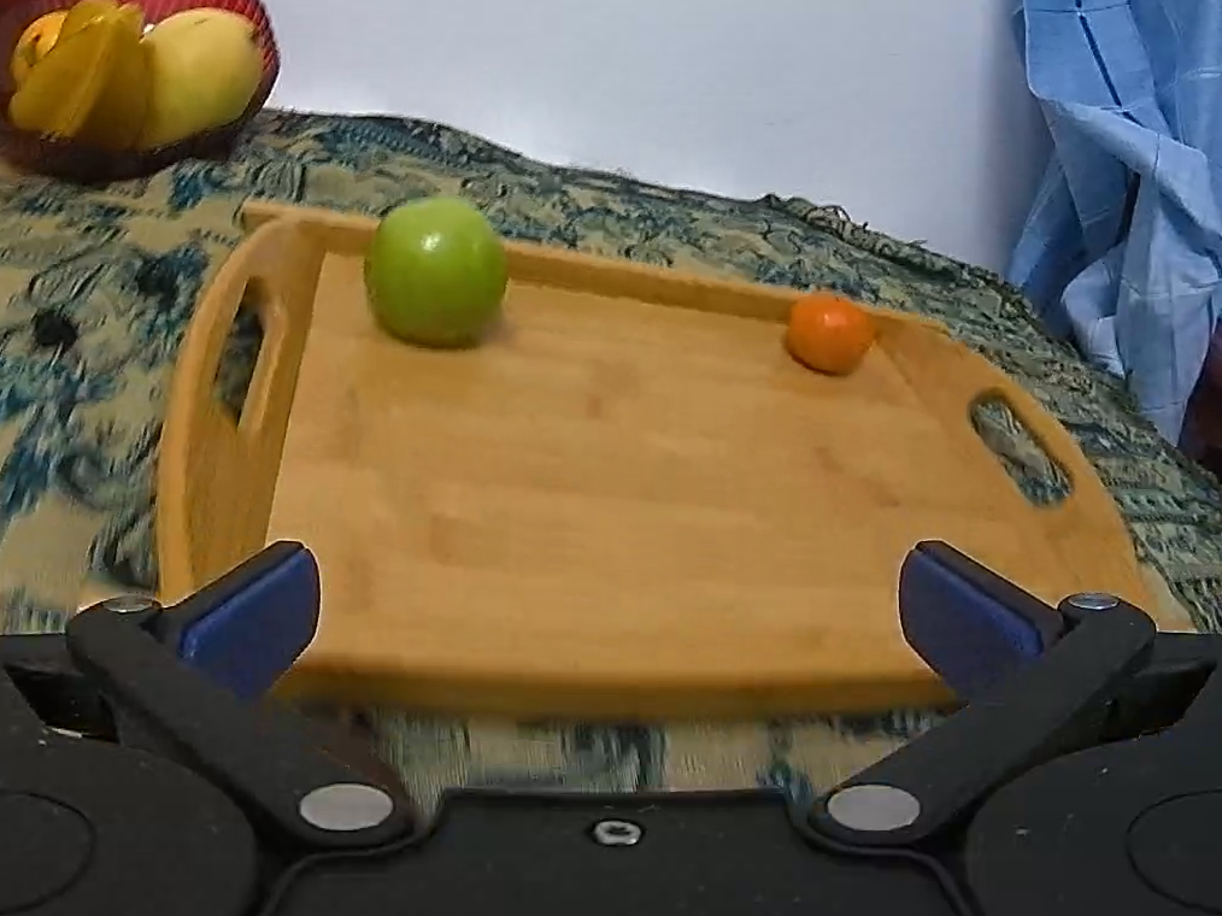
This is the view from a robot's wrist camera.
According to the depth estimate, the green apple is thirty-five centimetres from the camera.
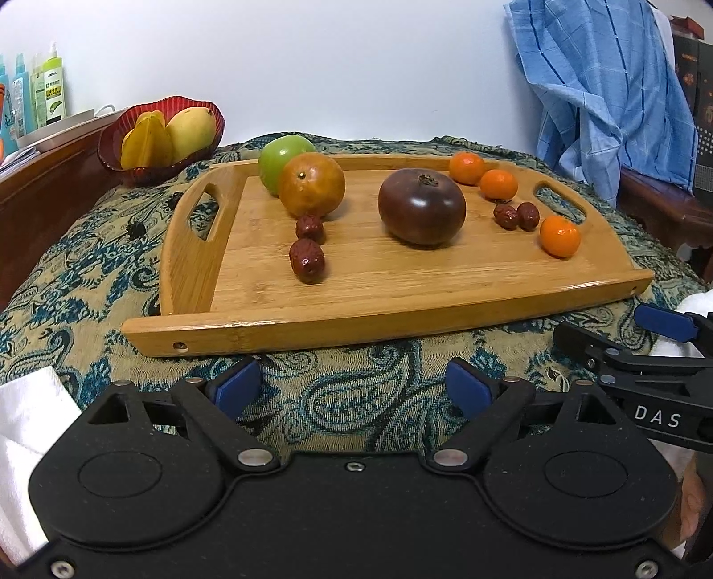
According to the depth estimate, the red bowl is forty centimetres from the camera.
